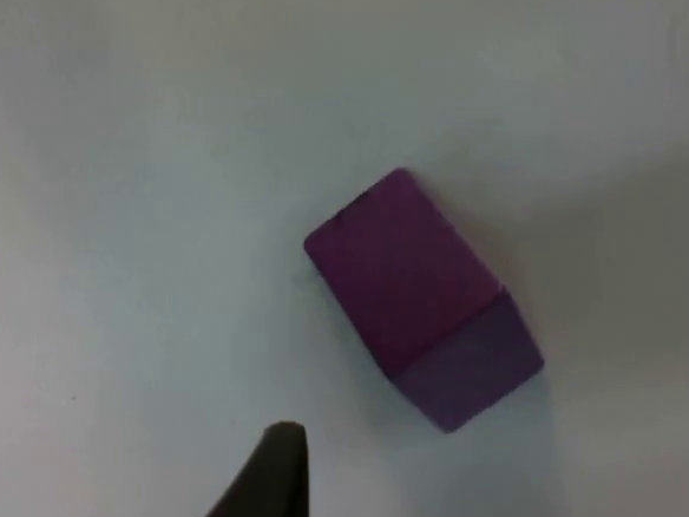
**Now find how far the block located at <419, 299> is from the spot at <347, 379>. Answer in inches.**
My estimate is 1.5 inches.

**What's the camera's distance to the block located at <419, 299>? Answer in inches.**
Depth: 5.8 inches.

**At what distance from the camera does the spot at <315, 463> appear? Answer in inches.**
7.0 inches or so.

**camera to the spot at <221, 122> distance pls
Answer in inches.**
The depth is 6.5 inches.

